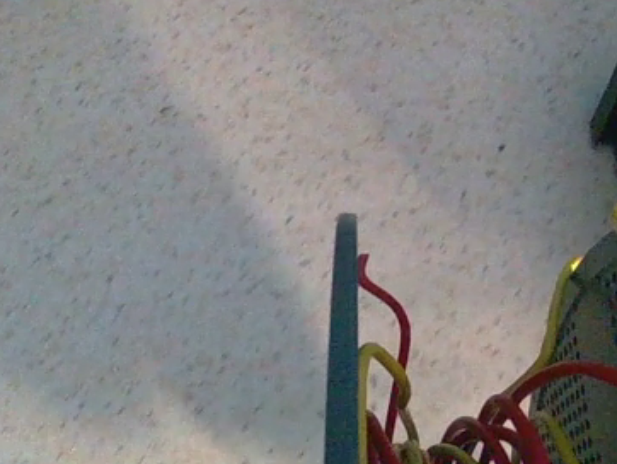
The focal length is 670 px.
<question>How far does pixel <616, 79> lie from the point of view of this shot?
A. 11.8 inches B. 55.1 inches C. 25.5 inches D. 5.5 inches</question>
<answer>A</answer>
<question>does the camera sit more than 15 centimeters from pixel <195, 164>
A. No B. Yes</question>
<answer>B</answer>
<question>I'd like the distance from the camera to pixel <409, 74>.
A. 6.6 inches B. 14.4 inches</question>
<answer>B</answer>
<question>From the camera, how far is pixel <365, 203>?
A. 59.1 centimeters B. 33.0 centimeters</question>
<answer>B</answer>
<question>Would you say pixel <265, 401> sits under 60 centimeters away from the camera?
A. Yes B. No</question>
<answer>A</answer>
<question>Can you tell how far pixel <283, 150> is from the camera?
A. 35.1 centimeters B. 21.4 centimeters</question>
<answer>A</answer>
